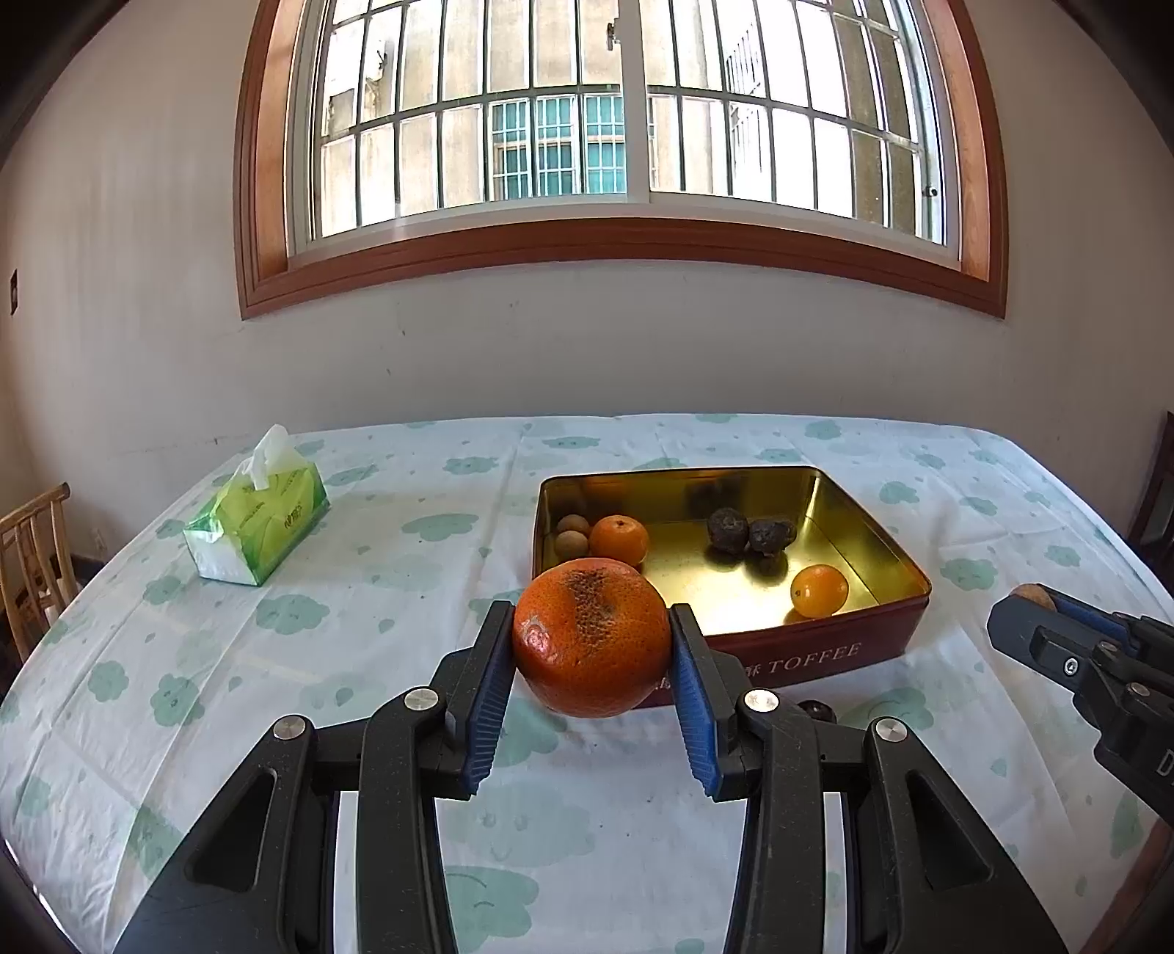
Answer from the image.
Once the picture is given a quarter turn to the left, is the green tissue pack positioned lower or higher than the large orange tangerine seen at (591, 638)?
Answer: lower
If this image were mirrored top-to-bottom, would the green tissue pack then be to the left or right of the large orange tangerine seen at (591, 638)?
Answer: left
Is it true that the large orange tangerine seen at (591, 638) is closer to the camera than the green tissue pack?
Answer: yes
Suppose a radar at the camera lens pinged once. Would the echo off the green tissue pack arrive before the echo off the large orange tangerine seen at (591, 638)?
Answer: no
